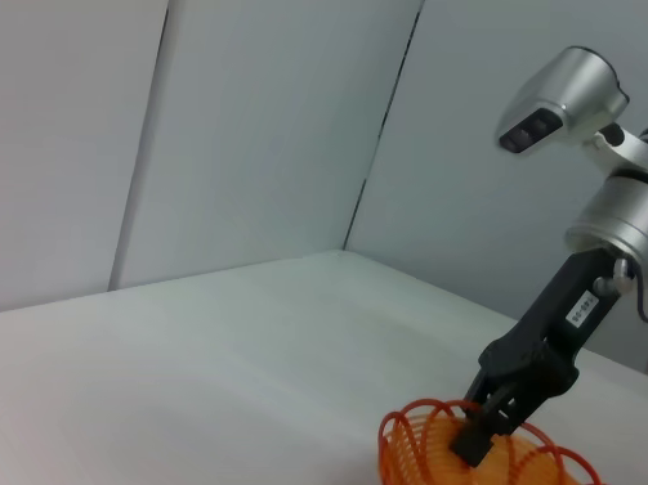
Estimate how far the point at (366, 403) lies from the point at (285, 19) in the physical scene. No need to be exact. Roughly 12 inches in a straight line.
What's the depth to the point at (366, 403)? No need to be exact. Approximately 21 inches.
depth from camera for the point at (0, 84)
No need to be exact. I'd say 17 inches.
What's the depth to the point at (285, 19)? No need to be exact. The point at (285, 19) sits about 25 inches away.
